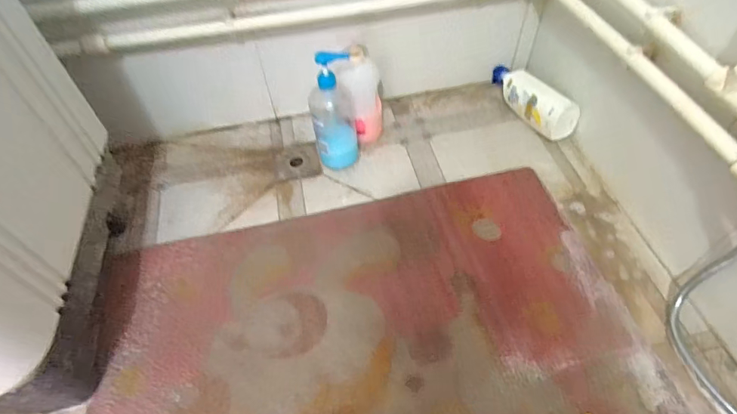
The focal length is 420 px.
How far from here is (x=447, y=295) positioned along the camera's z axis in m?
0.747

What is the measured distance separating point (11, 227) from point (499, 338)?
0.695m

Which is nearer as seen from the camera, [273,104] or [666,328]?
[666,328]

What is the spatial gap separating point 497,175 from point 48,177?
2.615ft

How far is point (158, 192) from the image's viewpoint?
0.926 m

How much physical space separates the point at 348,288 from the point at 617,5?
2.169 ft

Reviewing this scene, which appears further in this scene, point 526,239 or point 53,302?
point 526,239

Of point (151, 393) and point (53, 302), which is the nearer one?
point (53, 302)

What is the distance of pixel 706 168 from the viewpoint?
2.159 feet

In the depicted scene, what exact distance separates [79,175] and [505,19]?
0.932m

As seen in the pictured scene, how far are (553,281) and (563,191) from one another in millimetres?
227

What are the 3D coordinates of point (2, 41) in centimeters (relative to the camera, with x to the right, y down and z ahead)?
(-45.5, -20.6, 52.6)

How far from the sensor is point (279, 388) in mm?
670

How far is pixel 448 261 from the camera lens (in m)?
0.785

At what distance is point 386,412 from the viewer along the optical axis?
0.641m

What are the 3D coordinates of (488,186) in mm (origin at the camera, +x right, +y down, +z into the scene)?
(258, -44, 905)

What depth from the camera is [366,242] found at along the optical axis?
0.814 m

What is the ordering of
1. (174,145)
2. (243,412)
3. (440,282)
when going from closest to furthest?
1. (243,412)
2. (440,282)
3. (174,145)

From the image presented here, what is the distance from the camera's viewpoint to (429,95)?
1.108m

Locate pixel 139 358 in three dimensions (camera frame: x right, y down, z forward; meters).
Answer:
(-0.385, 0.255, 0.712)

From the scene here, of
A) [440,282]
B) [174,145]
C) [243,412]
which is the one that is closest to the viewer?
[243,412]

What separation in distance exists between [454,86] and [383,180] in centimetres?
38.2

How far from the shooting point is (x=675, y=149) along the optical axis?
701 mm
